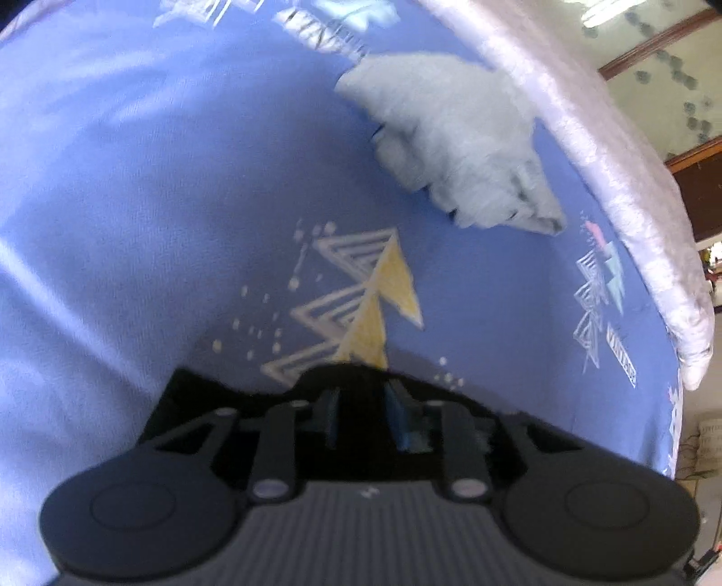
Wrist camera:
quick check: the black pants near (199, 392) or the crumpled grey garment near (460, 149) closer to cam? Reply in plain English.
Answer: I'd say the black pants.
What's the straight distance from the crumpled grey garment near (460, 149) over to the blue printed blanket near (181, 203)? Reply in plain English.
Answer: Roughly 16.4 cm.
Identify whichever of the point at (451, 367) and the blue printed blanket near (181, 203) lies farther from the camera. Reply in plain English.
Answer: The point at (451, 367) is deeper.
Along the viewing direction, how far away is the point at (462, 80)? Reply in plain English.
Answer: Around 18.9 cm.
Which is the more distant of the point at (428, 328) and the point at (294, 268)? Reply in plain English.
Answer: The point at (428, 328) sits farther back.
